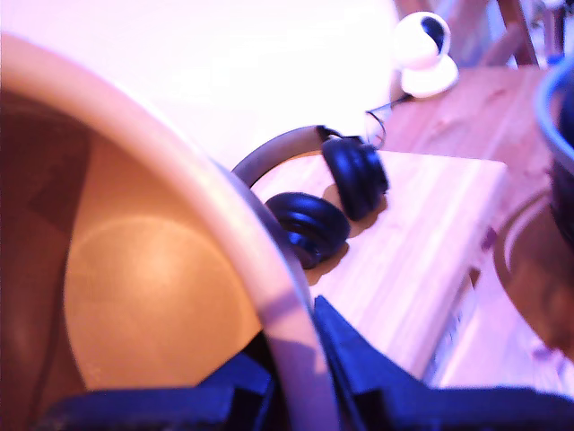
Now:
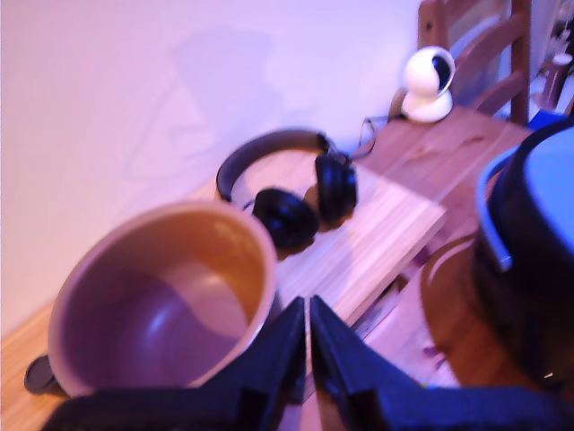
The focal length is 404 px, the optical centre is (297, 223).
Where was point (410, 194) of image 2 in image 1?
[451, 158]
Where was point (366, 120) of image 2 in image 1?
[367, 113]
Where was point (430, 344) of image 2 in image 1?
[538, 342]
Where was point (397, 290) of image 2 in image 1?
[472, 286]
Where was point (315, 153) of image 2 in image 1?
[320, 152]
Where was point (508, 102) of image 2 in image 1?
[512, 57]
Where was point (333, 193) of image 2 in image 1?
[355, 180]
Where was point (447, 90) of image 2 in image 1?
[446, 53]
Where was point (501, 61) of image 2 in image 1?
[490, 19]
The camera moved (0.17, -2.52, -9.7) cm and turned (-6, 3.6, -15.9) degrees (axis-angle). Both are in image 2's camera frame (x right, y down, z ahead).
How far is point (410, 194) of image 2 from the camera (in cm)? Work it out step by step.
Same point in image 1: (451, 158)
Lens distortion: small
Corrected for the turn = (451, 158) rotated by (6, -3.6, 15.9) degrees = (443, 158)
Parallax in y = 158 - 194 = -36 px
Pixels from centre = 158 - 223 = -65 px
Depth = (focal length * move down - pixels from centre * move ahead) / parallax = (404 * (-2.52) - (-65) * (-9.7)) / (-36) = (-1018.08 - 630.5) / (-36) = -1648.58 / (-36) = 45.8 cm
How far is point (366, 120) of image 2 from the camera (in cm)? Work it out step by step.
Same point in image 1: (367, 113)
Lens distortion: small
Corrected for the turn = (367, 113) rotated by (6, -3.6, 15.9) degrees = (377, 89)
Parallax in y = 89 - 120 = -31 px
Pixels from centre = 89 - 223 = -134 px
Depth = (focal length * move down - pixels from centre * move ahead) / parallax = (404 * (-2.52) - (-134) * (-9.7)) / (-31) = (-1018.08 - 1299.8) / (-31) = -2317.88 / (-31) = 74.8 cm
